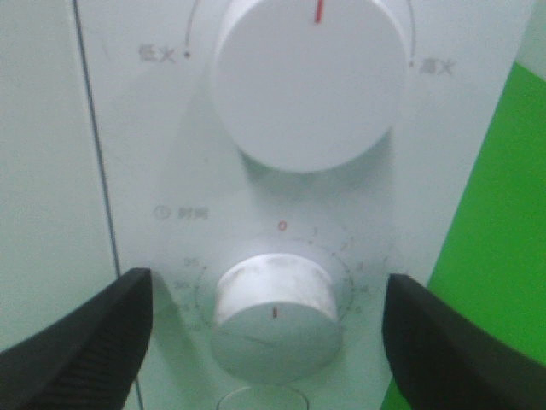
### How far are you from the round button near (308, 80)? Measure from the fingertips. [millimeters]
67 millimeters

